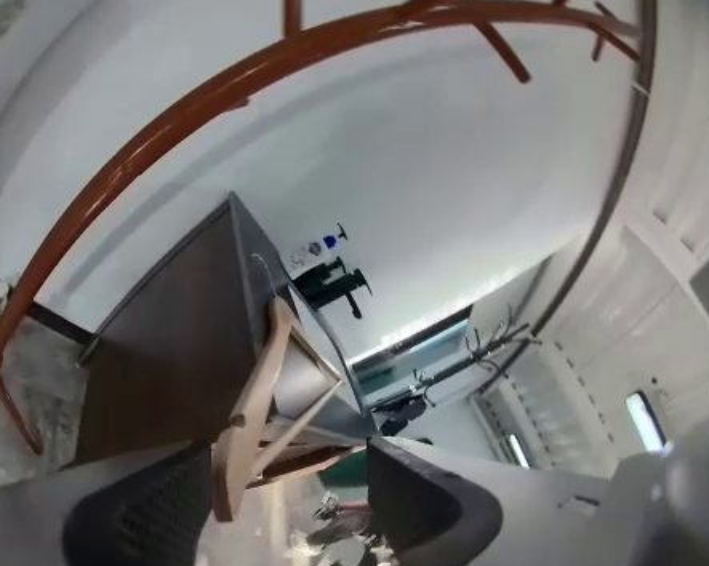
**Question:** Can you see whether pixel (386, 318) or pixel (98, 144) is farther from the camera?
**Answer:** pixel (386, 318)

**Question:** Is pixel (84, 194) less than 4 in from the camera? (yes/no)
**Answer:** no

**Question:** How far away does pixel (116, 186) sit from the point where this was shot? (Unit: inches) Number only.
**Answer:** 6.4

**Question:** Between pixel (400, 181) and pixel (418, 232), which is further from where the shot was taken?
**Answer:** pixel (418, 232)

